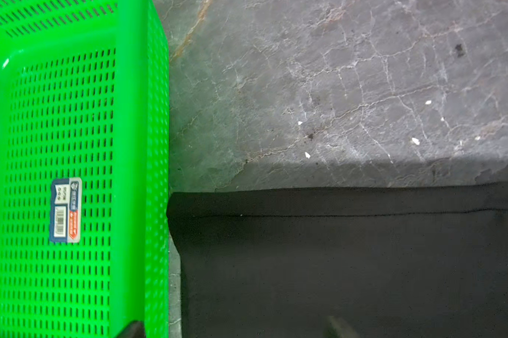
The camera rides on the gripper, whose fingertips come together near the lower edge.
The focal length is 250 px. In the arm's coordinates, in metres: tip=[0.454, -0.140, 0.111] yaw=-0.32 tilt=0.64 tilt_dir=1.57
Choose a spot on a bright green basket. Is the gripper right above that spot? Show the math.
Bright green basket: at (24, 74)
Spot straight below the gripper: (264, 286)
Error right in the image ≈ -0.243 m
Error up in the image ≈ 0.191 m
Image right, in the arm's axes = (cos(yaw), sin(yaw)) = (cos(-0.32), sin(-0.32)) = (0.949, -0.315)
Image up, in the arm's axes = (-sin(yaw), cos(yaw)) = (0.315, 0.949)
Move = error right · image right + error up · image up = -0.243 · (0.949, -0.315) + 0.191 · (0.315, 0.949) = (-0.170, 0.258) m
New position = tip + move = (0.454, -0.140) + (-0.170, 0.258) = (0.284, 0.118) m
Distance to move = √((-0.170)² + 0.258²) = 0.309 m
Lined up (within 0.02 m)? 0.309 ≥ 0.02, so no
